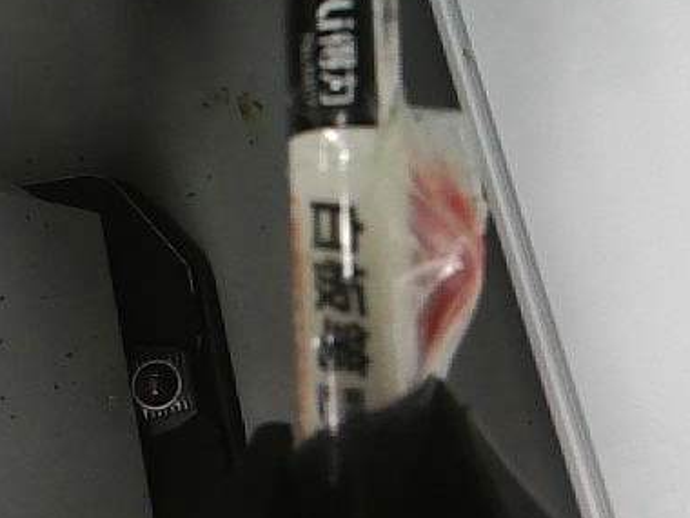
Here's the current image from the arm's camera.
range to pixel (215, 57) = 46.4 inches
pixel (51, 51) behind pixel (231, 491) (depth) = 42.3 inches
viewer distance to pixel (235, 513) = 3.6 inches
